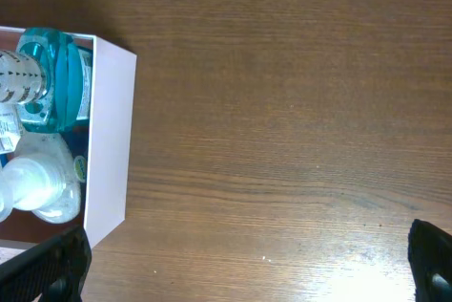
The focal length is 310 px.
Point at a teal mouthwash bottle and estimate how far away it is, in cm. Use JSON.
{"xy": [35, 76], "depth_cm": 20.5}
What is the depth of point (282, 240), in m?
0.355
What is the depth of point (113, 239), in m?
0.361
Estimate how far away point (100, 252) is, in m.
0.364
